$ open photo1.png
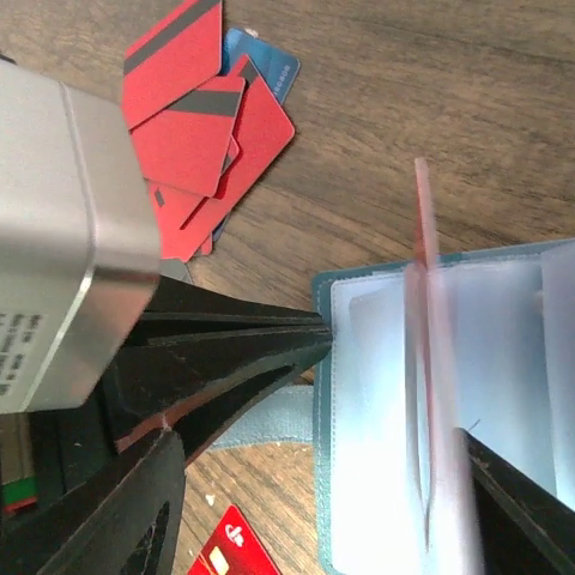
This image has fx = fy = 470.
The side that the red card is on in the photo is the left.
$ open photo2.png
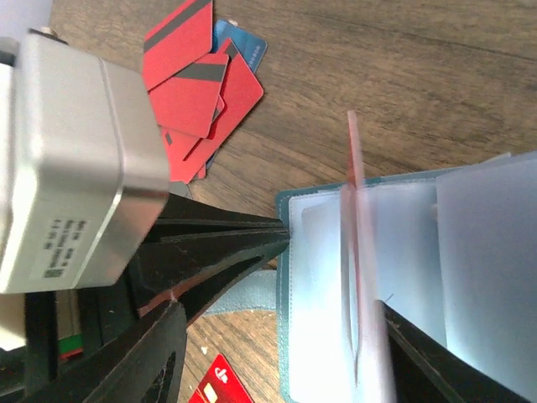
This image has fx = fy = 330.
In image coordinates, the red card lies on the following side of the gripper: left.
